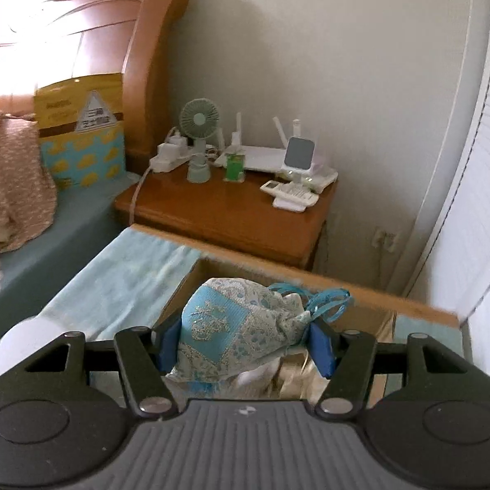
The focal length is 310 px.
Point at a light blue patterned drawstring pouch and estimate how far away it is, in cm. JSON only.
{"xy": [238, 324], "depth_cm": 11.8}
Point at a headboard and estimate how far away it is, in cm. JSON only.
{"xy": [114, 29], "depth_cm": 70.9}
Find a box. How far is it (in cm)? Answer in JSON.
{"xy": [77, 112], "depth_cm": 65.4}
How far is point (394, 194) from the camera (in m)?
0.833
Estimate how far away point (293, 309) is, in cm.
12.9
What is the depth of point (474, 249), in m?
0.493
